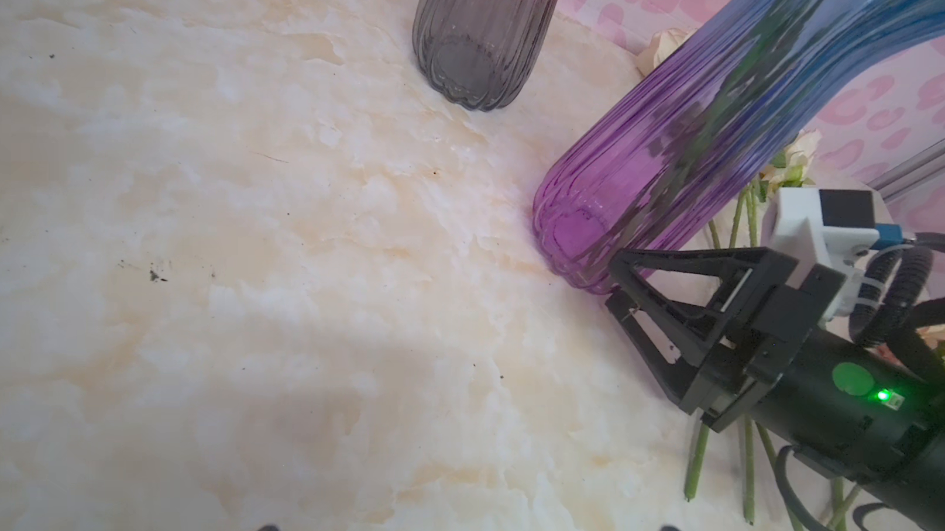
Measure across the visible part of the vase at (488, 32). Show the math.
True span ≈ 9.9 cm
Edge pixels: (416, 12), (540, 48)
Span in the image = √((540 − 416)² + (48 − 12)²) = 129 px
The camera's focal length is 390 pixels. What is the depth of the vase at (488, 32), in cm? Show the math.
Distance = focal length × true span ÷ span in the image = 390 × 9.9 ÷ 129 = 29.9 cm
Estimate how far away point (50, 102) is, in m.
0.21
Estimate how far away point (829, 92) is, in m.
0.20
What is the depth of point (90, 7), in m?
0.24
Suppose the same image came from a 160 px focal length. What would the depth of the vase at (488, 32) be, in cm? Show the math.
Distance = focal length × true span ÷ span in the image = 160 × 9.9 ÷ 129 = 12.3 cm
